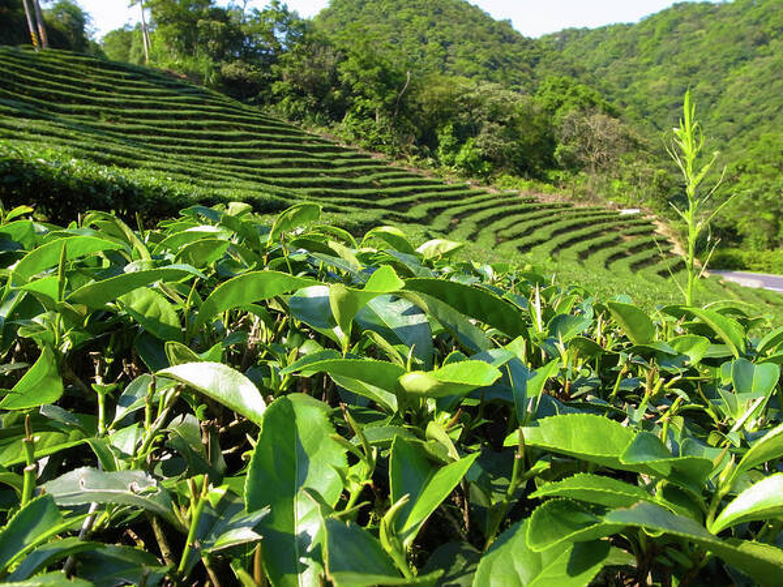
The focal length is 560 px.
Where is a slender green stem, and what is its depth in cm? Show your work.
Location: (193, 525)
Edge pixels: (180, 575), (208, 475)
Span in the image = √((208 − 180)² + (575 − 475)²) = 104 px
Real span ≈ 4.0 cm
Depth = focal length × real span / span in the image = 560 × 4.0 / 104 = 21.5 cm
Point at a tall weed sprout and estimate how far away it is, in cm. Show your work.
Location: (694, 195)
Edge pixels: (689, 90), (692, 304)
Span in the image = √((692 − 689)² + (304 − 90)²) = 214 px
Real span ≈ 25.1 cm
Depth = focal length × real span / span in the image = 560 × 25.1 / 214 = 65.7 cm
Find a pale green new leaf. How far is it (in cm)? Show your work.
Location: (112, 491)
Edge pixels: (46, 483), (171, 502)
Span in the image = √((171 − 46)² + (502 − 483)²) = 126 px
Real span ≈ 5.7 cm
Depth = focal length × real span / span in the image = 560 × 5.7 / 126 = 25.3 cm
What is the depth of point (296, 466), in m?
0.267
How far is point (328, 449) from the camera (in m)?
0.274
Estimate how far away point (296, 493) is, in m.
0.259
